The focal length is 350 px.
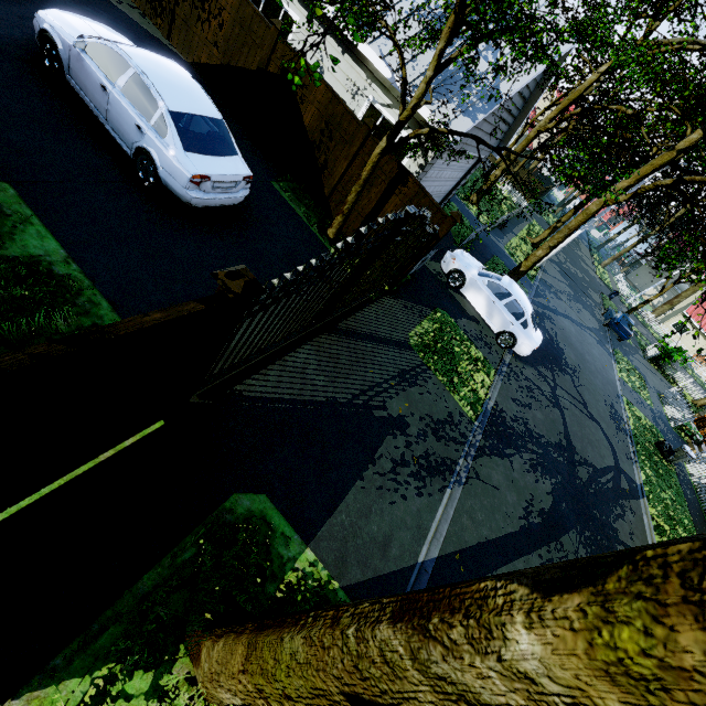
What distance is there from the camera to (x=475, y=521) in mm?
6941

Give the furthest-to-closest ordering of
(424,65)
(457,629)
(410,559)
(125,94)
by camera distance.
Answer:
(424,65) → (125,94) → (410,559) → (457,629)

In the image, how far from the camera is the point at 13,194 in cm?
487

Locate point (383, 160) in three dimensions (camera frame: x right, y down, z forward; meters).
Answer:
(0.73, -4.65, 8.52)

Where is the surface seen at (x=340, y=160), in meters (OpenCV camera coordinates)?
(-0.33, -4.93, 9.05)

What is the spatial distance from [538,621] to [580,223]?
16523 mm

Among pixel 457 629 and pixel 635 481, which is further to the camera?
pixel 635 481

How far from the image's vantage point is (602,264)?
5003 cm

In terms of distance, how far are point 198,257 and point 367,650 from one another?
243 inches

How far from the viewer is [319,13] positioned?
4.23 metres

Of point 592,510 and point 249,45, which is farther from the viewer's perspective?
point 592,510

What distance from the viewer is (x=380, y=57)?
30.7ft

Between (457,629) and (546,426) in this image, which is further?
(546,426)

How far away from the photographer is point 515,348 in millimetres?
12250

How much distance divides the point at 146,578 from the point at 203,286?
419 centimetres

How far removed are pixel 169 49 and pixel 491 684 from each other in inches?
560

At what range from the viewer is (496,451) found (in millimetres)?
8727

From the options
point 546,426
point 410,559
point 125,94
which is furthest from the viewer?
point 546,426

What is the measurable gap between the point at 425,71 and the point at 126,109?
23.3 feet

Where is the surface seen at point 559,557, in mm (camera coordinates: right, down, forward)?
(4578, 4529, 7812)

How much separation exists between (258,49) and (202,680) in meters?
12.2

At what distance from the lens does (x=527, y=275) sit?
21156mm

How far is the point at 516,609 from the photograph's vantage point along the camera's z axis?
1.20 metres
